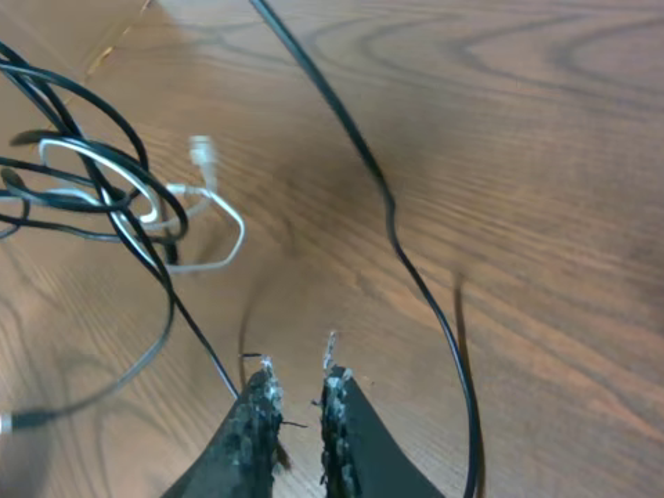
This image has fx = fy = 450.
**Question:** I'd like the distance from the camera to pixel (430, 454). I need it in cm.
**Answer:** 27.6 centimeters

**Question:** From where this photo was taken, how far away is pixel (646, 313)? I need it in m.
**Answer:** 0.264 meters

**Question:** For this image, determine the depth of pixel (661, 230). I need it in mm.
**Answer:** 281 millimeters

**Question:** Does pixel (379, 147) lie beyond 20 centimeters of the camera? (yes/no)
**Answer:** Yes

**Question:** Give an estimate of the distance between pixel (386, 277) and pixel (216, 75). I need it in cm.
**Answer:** 41.7 centimeters

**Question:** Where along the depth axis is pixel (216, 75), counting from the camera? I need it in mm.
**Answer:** 602 millimeters

